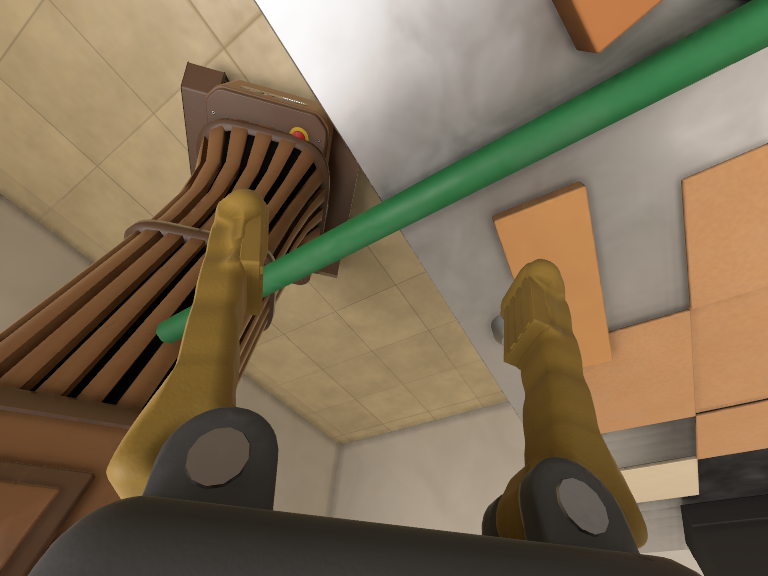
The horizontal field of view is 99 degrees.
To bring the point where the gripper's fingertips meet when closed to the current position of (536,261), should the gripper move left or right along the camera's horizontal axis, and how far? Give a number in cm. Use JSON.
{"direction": "right", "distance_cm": 5.5}

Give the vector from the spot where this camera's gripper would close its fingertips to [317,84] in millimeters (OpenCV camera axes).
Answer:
(-50, -126, 90)

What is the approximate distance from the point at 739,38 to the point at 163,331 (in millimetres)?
503

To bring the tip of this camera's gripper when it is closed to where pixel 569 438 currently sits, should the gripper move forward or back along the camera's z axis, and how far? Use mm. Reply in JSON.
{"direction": "back", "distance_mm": 61}

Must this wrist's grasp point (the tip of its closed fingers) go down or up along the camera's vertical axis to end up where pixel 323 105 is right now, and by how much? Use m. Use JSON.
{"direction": "up", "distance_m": 0.116}

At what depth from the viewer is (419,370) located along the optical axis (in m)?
1.66

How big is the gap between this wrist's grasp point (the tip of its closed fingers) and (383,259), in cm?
111.8

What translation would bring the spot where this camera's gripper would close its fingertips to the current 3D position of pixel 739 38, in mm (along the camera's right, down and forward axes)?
(187, -121, 42)

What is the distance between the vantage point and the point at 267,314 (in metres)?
0.67

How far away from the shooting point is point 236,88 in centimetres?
75.8

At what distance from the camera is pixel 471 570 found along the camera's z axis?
3.9 cm

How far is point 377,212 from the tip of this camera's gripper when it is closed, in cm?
13.2

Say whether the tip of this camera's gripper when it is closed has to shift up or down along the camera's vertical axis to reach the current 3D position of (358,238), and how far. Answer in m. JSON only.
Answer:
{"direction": "up", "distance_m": 0.027}

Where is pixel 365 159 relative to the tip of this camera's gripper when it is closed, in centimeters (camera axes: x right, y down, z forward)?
(-1.9, -8.6, 12.0)

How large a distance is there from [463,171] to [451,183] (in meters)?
0.01

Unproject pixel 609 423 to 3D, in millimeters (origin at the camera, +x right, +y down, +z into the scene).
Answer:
(318, 191, 464)

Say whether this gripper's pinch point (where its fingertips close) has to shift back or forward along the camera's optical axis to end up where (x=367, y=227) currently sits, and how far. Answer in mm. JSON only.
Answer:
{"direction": "forward", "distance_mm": 128}

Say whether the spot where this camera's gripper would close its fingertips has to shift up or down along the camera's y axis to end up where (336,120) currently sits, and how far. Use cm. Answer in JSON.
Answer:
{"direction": "up", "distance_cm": 10.8}

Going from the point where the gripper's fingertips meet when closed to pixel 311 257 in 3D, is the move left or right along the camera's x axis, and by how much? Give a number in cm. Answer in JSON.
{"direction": "left", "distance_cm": 6.7}
